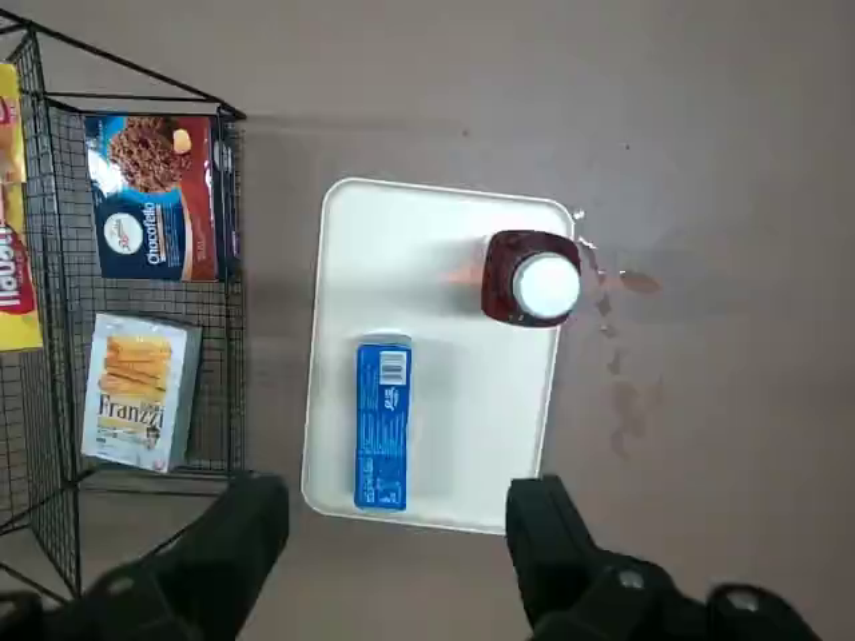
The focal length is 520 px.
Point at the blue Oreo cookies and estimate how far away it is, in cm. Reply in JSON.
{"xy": [382, 425], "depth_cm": 52.2}
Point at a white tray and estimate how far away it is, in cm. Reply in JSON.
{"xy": [401, 254], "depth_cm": 55.6}
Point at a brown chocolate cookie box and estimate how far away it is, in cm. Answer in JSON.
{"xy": [160, 202], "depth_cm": 49.3}
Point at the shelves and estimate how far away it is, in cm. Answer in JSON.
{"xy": [55, 307], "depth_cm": 57.3}
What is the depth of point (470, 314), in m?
0.56
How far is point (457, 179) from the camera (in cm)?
54.4
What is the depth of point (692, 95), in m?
0.53
